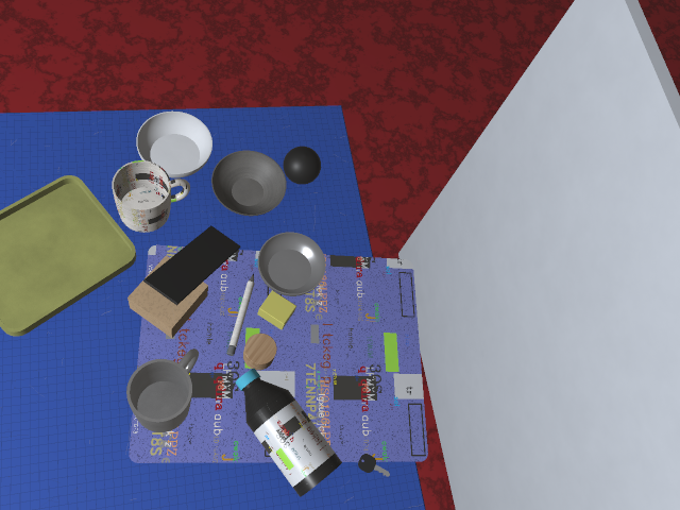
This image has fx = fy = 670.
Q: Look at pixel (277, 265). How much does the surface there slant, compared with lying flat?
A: Roughly 0 degrees.
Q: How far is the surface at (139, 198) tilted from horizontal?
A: Roughly 0 degrees.
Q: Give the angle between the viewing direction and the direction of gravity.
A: Roughly 27 degrees.
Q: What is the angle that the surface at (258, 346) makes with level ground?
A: Roughly 0 degrees.
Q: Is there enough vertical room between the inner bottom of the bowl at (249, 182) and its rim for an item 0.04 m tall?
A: No.
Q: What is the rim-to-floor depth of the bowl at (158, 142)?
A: Roughly 0.03 m.
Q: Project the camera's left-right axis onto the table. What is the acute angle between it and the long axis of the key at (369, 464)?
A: Roughly 26 degrees.
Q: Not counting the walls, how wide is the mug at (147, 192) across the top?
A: Roughly 0.07 m.
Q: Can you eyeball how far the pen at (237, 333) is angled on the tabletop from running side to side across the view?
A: Roughly 78 degrees.
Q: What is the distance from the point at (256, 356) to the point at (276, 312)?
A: Roughly 0.07 m.
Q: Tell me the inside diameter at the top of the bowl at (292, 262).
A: Roughly 0.09 m.
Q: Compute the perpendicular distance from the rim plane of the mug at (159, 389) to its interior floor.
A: Roughly 0.09 m.
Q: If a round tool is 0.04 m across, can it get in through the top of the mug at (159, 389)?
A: Yes.
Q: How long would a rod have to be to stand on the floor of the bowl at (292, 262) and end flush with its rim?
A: Roughly 0.02 m.
